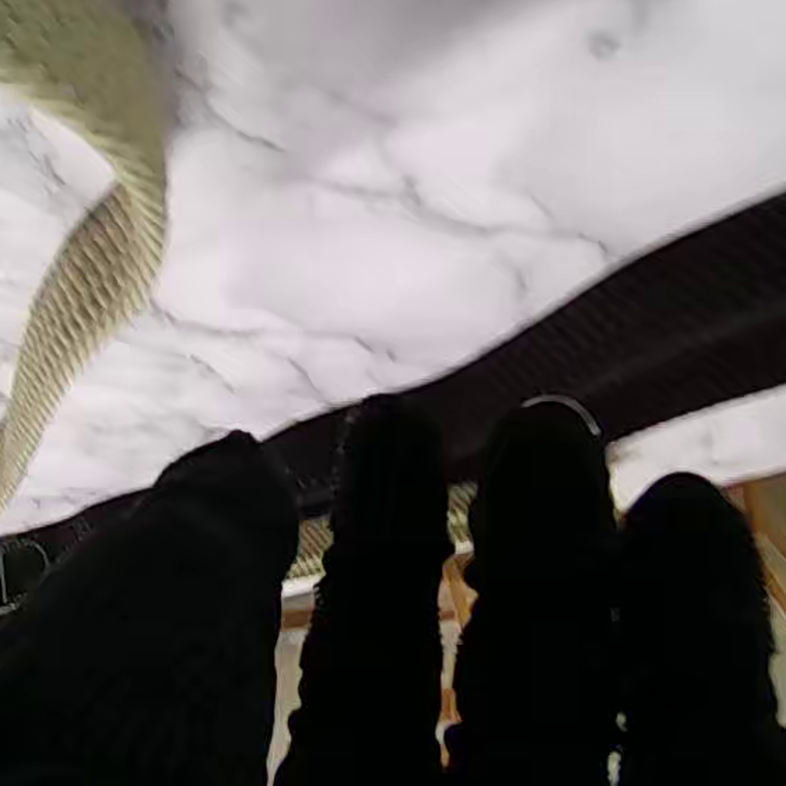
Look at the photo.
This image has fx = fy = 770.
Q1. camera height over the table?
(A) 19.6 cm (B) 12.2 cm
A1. (B) 12.2 cm

